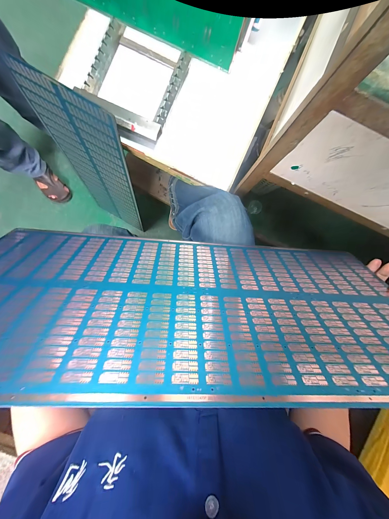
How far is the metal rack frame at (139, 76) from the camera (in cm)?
43.5
